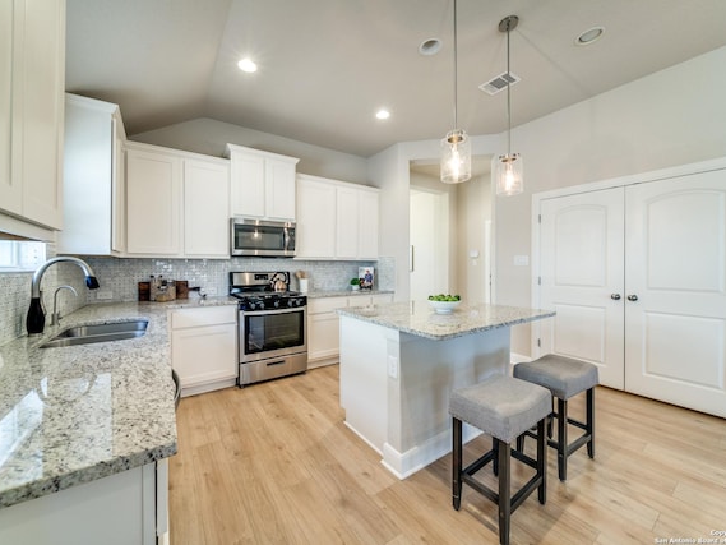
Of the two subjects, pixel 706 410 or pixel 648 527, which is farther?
pixel 706 410

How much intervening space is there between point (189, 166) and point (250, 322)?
66.5 inches

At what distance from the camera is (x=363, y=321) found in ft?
6.31

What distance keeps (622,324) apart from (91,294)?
5.03m

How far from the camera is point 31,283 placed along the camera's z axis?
62.6 inches

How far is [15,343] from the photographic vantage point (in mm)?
1357

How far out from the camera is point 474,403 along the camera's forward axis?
144 centimetres

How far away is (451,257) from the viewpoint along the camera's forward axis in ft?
18.6

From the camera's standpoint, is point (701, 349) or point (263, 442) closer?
point (263, 442)

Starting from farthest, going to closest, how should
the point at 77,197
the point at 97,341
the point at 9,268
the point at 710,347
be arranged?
the point at 710,347 > the point at 77,197 > the point at 97,341 > the point at 9,268

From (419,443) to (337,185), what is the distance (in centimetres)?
316

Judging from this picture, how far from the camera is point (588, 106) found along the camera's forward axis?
10.1 feet

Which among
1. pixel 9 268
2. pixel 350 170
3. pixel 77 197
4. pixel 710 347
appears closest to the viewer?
pixel 9 268

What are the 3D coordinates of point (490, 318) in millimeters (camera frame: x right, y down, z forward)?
(778, 282, 1851)

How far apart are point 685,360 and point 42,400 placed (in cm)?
407

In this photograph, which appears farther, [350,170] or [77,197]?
[350,170]

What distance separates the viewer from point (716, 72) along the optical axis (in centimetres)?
243

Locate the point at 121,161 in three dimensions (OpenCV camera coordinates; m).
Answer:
(-2.06, -0.95, 2.50)

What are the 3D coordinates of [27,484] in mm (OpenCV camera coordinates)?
(-545, 344, 472)

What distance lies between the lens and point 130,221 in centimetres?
269

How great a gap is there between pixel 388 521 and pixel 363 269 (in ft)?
10.5

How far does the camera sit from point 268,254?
336 centimetres

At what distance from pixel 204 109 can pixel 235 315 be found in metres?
2.23
